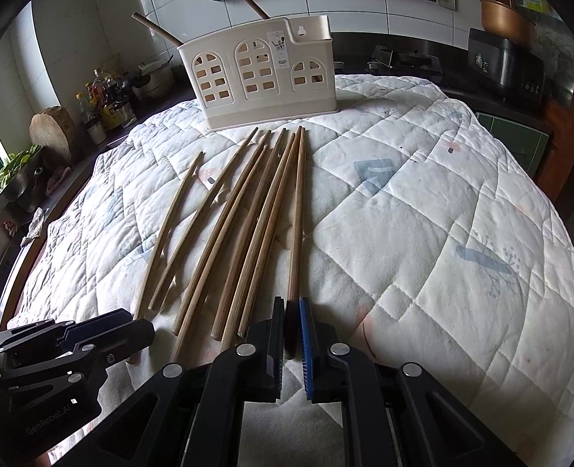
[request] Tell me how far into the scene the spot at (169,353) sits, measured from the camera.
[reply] 114mm
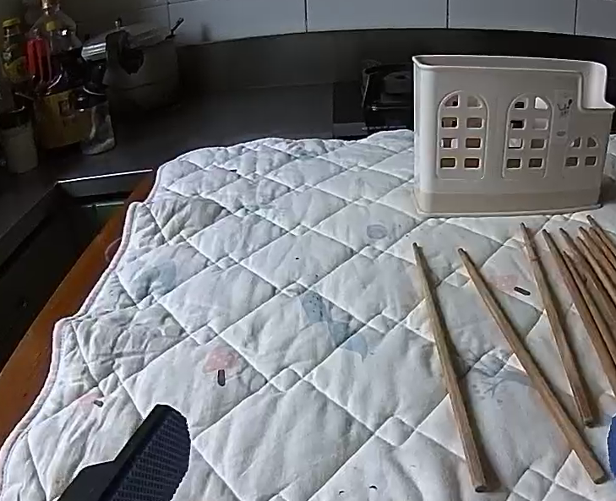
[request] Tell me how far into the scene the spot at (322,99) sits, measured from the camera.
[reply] 1013mm
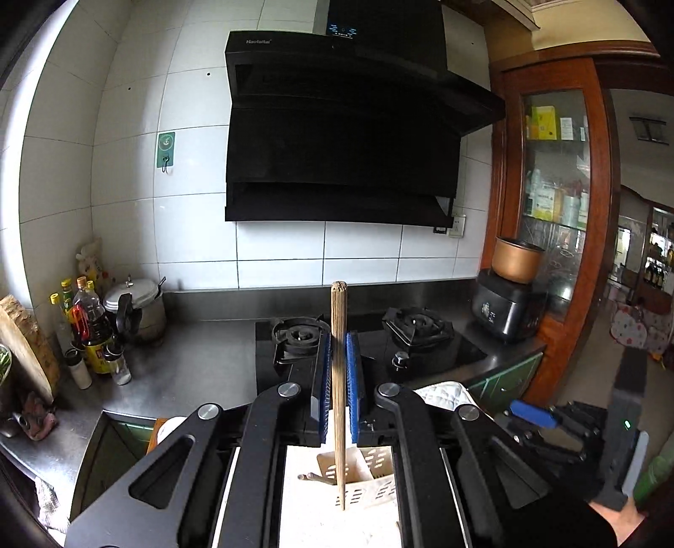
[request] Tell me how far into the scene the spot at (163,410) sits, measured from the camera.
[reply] 454mm
